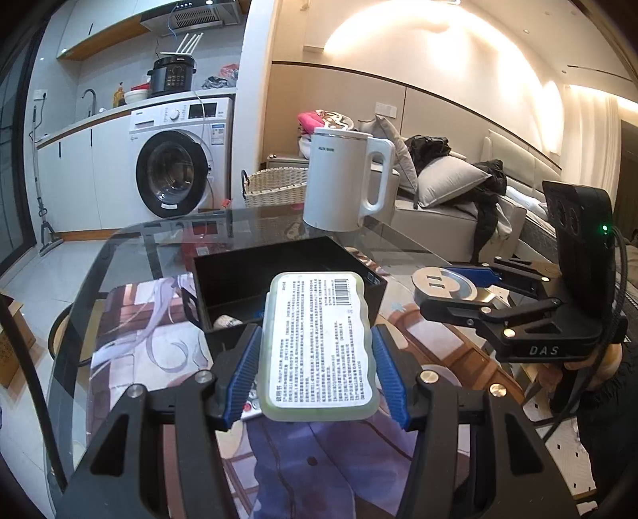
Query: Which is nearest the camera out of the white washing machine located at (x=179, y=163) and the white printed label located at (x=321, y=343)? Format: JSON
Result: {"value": "white printed label"}
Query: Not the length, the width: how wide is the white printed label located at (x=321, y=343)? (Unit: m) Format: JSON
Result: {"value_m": 0.042}
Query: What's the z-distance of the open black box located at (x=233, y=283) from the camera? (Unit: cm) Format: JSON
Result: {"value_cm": 28.1}
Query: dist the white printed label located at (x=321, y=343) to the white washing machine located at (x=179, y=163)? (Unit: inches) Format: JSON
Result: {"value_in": 57.1}
